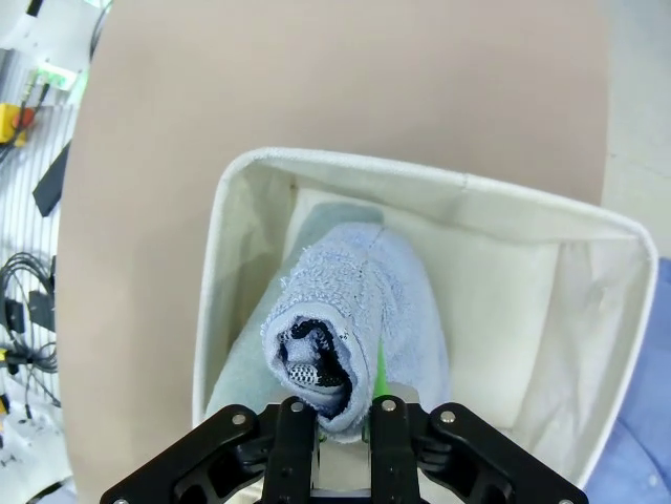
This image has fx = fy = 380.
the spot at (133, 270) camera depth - 374 mm
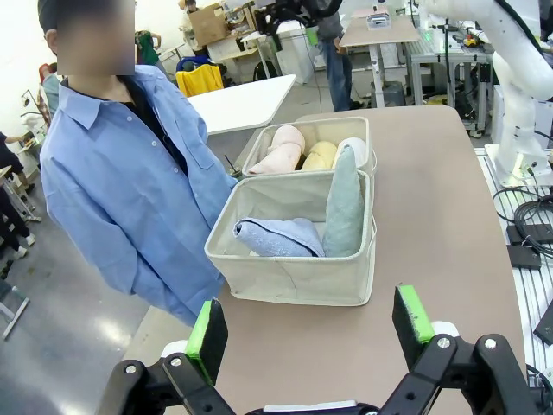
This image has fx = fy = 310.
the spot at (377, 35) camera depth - 2093 mm
